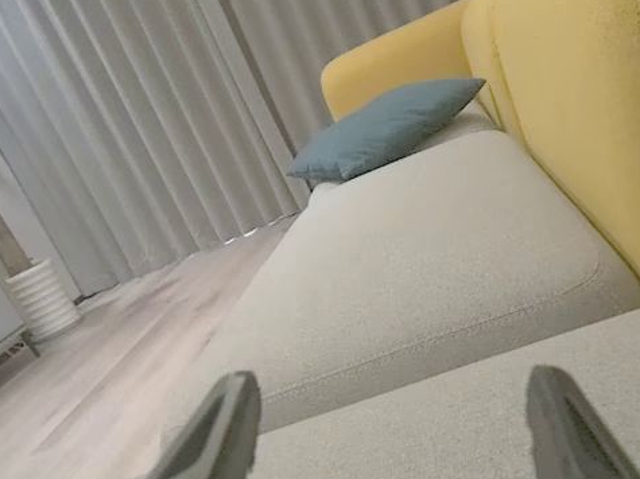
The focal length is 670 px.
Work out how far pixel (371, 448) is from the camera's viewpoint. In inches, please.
16.1
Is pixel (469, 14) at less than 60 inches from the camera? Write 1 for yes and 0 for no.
0
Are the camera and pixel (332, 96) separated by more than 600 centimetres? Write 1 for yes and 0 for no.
0
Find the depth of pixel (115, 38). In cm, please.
394.3
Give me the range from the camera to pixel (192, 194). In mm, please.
4091
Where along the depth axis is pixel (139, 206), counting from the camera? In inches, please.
164.1
